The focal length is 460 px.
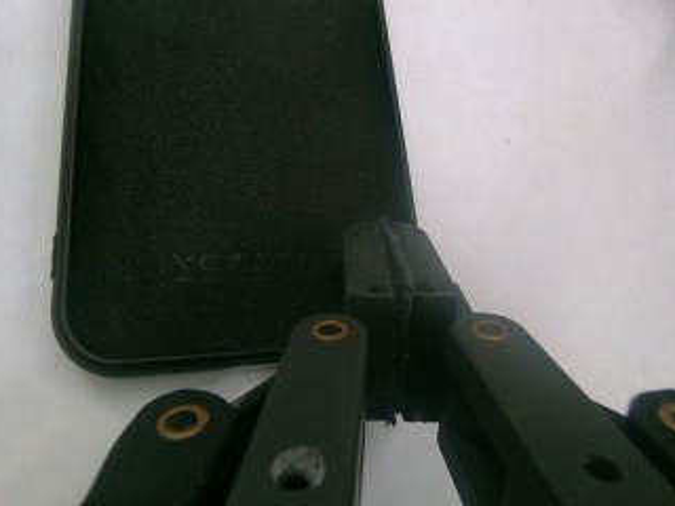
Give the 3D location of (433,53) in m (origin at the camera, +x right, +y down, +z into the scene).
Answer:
(0.031, -0.065, 0.148)

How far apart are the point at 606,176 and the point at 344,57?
10.0 centimetres

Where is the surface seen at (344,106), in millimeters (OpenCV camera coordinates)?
(2, -40, 126)

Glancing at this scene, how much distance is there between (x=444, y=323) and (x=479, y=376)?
1.5 cm

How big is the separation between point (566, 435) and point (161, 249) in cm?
8.2

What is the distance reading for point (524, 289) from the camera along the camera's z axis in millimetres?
133

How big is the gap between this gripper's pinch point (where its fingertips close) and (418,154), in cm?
4.1

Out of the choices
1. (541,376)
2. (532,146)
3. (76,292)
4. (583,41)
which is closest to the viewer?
(541,376)

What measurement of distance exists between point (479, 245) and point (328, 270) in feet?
0.179

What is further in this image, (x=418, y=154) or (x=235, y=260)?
(x=418, y=154)

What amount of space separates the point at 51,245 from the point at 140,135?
1.21 inches

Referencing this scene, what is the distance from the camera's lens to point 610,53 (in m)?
0.182

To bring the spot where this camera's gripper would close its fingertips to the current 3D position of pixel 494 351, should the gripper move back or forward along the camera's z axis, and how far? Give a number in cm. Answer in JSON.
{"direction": "back", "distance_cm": 4.5}

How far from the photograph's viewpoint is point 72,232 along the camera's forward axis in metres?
0.093

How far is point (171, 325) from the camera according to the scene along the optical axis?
0.095 metres

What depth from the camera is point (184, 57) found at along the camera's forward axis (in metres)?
0.114

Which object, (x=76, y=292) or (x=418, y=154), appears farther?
(x=418, y=154)

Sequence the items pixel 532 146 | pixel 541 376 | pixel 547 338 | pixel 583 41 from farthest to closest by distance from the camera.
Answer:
1. pixel 583 41
2. pixel 532 146
3. pixel 547 338
4. pixel 541 376

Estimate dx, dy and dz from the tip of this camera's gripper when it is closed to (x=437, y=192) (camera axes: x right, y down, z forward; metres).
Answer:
(0.020, -0.019, 0.020)

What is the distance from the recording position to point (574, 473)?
4.6cm

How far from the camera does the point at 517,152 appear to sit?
14.8 centimetres

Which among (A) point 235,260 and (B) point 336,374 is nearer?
(B) point 336,374

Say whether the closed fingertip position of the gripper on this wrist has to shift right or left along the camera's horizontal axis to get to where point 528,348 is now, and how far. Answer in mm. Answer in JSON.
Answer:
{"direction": "right", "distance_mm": 19}

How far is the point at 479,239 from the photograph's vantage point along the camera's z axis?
132mm

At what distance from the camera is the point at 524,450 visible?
50 millimetres

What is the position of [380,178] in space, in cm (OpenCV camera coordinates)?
(1.1, -2.0, 12.2)
